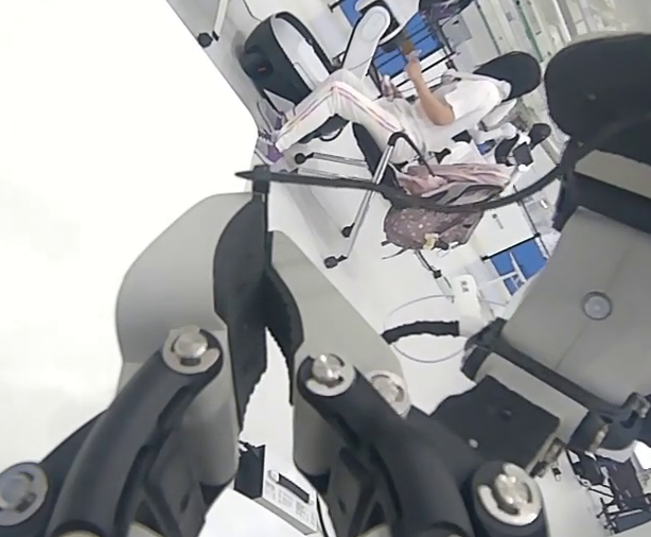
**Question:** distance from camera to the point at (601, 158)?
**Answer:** approx. 15.4 cm

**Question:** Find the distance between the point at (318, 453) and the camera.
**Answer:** approx. 9.1 cm

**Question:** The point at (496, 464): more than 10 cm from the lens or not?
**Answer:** nope

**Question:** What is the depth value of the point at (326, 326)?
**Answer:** approx. 10.0 cm

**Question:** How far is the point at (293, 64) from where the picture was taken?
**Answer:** approx. 247.6 cm

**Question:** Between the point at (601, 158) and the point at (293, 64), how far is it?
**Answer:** approx. 253.6 cm

